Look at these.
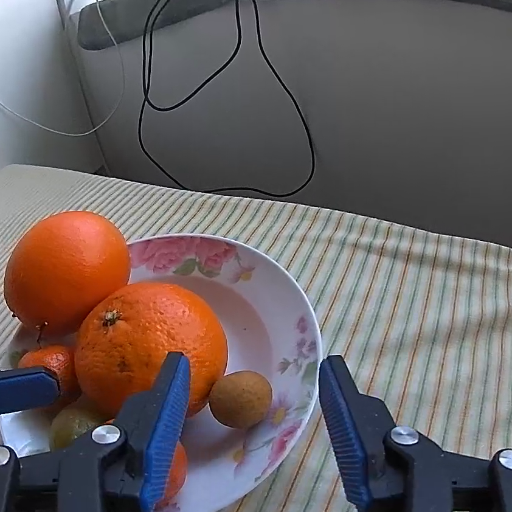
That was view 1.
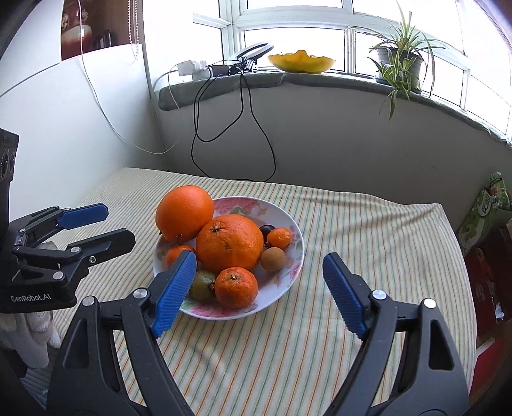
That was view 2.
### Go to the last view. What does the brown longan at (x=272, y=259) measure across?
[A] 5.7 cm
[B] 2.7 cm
B

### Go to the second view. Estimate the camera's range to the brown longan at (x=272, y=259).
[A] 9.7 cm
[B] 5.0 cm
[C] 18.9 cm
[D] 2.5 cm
C

